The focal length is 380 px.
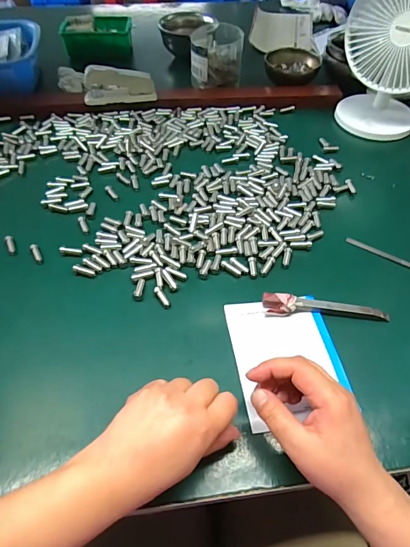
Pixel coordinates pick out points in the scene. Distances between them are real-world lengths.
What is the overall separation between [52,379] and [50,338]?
4.9 centimetres

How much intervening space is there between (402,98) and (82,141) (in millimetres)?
624

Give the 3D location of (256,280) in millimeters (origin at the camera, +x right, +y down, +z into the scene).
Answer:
(63, 8, 457)

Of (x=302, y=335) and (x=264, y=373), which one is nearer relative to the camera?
(x=264, y=373)

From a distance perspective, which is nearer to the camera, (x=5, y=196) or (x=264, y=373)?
(x=264, y=373)

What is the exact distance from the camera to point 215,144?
634 mm

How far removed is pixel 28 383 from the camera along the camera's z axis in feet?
1.226

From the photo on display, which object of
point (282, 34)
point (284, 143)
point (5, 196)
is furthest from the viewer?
point (282, 34)

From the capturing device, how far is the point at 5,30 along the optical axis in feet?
2.572

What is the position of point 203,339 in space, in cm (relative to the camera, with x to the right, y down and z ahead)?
(-0.1, 7.1, 40.4)

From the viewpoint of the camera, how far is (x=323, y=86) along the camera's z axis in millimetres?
777

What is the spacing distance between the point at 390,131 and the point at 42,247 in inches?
23.65

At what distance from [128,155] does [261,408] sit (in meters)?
0.457

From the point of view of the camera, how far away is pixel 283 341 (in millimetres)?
405

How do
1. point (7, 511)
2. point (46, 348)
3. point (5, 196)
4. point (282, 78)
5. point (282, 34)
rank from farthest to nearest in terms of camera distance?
point (282, 34), point (282, 78), point (5, 196), point (46, 348), point (7, 511)

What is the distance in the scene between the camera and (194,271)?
459mm

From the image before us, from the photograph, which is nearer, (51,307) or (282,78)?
(51,307)

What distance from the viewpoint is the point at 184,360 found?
0.389 meters

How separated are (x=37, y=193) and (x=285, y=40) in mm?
754

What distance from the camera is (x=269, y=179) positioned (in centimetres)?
57.1

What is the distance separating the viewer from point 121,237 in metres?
0.488

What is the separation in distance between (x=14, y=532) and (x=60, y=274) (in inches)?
11.10

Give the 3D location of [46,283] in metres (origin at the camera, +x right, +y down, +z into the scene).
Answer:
(-0.188, 0.012, 0.449)
